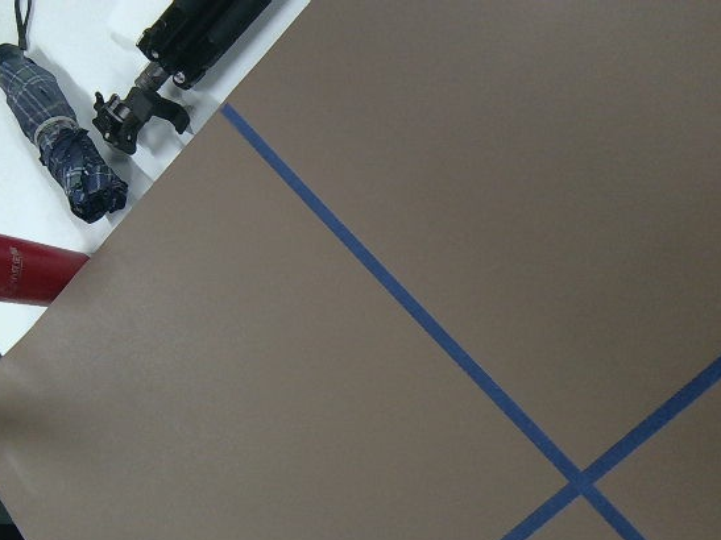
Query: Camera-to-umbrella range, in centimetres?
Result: 61.5
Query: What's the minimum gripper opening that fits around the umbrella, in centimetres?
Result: 5.2
